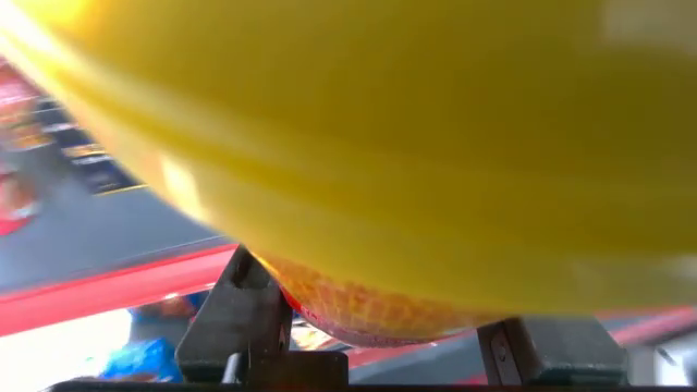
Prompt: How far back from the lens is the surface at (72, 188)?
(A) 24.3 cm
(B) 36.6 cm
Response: B

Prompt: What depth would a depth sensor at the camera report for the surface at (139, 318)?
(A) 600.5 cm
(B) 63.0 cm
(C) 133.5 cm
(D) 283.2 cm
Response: B

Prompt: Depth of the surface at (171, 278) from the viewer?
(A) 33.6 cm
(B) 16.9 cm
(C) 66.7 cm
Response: A

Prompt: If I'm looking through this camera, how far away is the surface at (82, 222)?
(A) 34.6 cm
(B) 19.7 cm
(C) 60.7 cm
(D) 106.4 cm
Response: A

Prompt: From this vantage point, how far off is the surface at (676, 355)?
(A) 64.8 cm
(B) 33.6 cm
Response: B

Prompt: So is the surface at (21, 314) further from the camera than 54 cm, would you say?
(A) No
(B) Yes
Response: A

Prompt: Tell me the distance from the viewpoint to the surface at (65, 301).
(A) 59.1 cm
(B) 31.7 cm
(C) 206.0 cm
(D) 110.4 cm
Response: B

